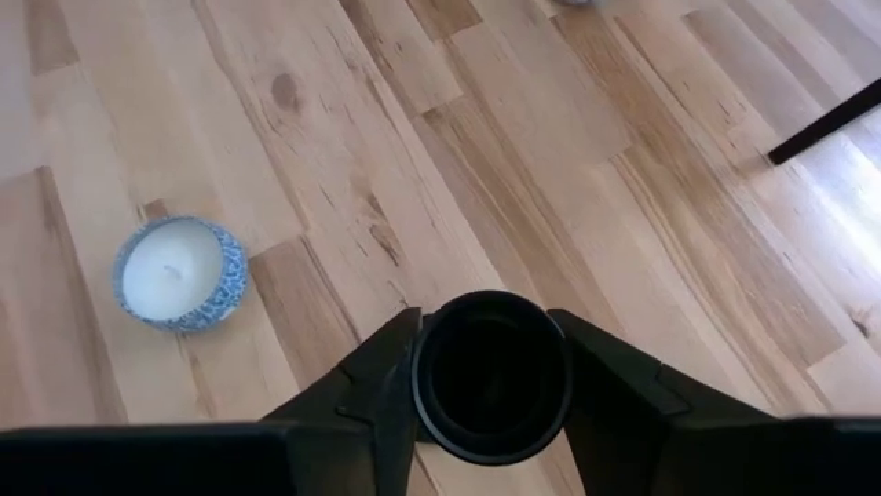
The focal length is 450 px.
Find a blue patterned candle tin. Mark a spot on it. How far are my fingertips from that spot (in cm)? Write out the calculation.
Where the fingertips would meet: at (492, 324), depth ≈ 10.9 cm
Blue patterned candle tin: at (182, 259), depth ≈ 23.6 cm
Forward = object depth - fingertip depth = 23.6 - 10.9 = 12.7 cm
Right of the fingertips ≈ -15.3 cm
Down from the fingertips ≈ -1.2 cm
Straight-line distance = √(forward² + right² + down²) = √(12.7² + (-15.3)² + (-1.2)²) = 19.9 cm
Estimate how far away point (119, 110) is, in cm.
30.2
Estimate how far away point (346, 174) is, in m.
0.292
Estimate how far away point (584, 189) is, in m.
0.294
